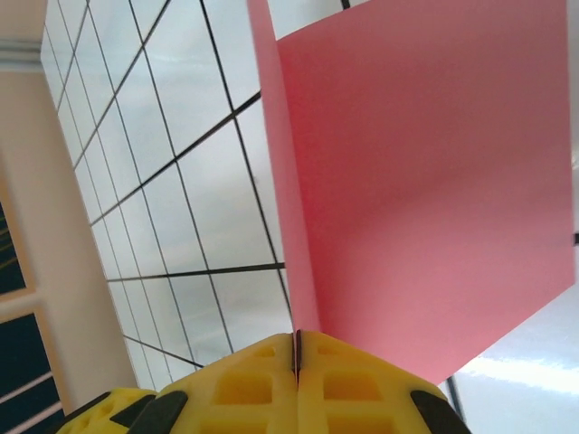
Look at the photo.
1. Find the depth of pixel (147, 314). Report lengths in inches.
18.9in.
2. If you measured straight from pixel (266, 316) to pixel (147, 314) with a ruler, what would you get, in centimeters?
29.3cm.
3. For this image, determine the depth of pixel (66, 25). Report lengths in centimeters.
45.1cm.
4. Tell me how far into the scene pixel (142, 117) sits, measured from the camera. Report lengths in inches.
13.3in.
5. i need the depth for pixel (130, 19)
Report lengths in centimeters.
30.6cm.
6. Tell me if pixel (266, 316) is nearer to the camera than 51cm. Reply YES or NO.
YES.
